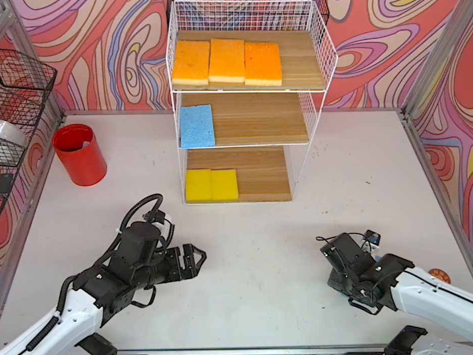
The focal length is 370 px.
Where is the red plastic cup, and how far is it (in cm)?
(86, 165), 103.2 cm
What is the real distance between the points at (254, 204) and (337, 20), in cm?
57.3
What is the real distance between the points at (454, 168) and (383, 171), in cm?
18.5
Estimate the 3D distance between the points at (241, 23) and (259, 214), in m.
0.54
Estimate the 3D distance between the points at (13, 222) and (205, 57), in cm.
71.1
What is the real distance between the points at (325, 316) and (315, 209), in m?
0.27
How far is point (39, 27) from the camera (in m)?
1.03
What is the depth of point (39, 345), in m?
0.48
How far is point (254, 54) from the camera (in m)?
0.73
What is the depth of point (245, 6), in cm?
101.6
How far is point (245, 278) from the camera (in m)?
0.88
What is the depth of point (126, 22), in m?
1.03
